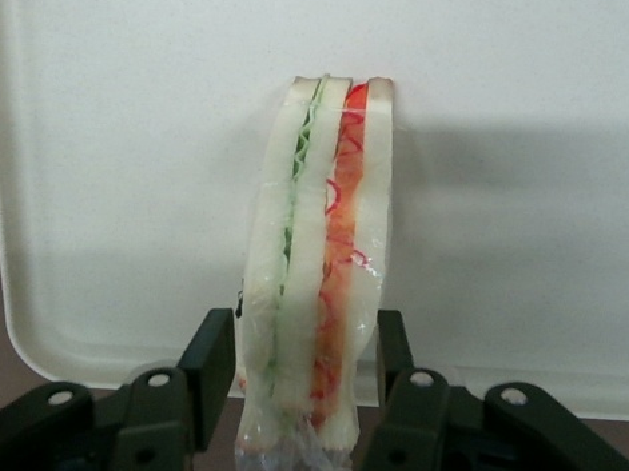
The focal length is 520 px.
depth of the tray located at (560, 0) (centimetres) = 22
gripper-frame in-plane gripper move to the tray located at (560, 0) (centimetres; use signs: + is right and up) = (11, 11)
